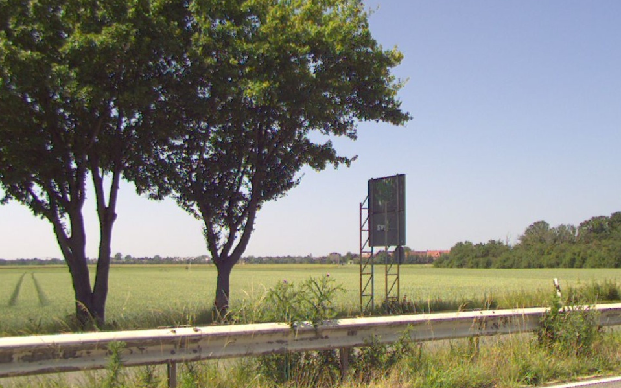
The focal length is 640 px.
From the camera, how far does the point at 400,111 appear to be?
2085 cm

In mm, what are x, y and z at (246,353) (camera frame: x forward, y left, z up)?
(6569, 678, -1609)

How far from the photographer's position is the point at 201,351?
601 cm

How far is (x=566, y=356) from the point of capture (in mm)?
7933

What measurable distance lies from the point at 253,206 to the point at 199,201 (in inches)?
110

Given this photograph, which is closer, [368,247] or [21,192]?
[21,192]

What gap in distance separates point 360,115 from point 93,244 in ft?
31.5

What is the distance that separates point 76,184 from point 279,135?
638 cm

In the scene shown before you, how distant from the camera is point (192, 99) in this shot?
16.9 metres

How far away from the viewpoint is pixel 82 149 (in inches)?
741

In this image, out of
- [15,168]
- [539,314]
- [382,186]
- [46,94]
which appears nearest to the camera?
[539,314]

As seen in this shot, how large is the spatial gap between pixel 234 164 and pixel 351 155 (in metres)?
4.39

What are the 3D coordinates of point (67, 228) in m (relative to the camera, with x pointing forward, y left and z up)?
(19.73, 7.60, -1.03)

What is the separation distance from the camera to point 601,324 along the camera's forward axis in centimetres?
1066

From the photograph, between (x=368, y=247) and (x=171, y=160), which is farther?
(x=368, y=247)

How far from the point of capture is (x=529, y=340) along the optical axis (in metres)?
8.17

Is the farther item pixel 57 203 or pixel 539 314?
pixel 57 203

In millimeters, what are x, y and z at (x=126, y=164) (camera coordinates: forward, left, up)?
(21582, 6250, 930)

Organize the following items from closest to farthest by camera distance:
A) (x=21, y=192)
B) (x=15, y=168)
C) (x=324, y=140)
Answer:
(x=15, y=168)
(x=21, y=192)
(x=324, y=140)

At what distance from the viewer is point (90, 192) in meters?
19.9

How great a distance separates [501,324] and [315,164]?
57.6 ft

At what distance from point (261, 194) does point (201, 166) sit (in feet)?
8.96

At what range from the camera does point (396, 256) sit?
20.9 metres
